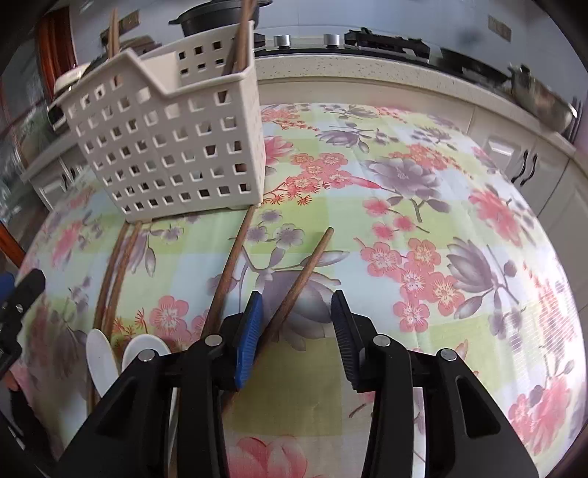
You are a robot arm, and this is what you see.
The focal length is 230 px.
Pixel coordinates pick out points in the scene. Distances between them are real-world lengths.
Find the distance between the point at (130, 99) and the point at (269, 309). 0.163 metres
What's the depth to the point at (334, 299)? 0.115 metres
Order the point at (130, 99) and the point at (301, 186) by distance to the camera: which is closest? the point at (130, 99)
Based on this photo, what's the distance between the point at (375, 224) and the point at (348, 313)? 0.093 metres
Depth reading at the point at (269, 309)? 0.132 metres
Which has the larger distance to the camera, the point at (375, 224) or the point at (393, 335)? the point at (375, 224)
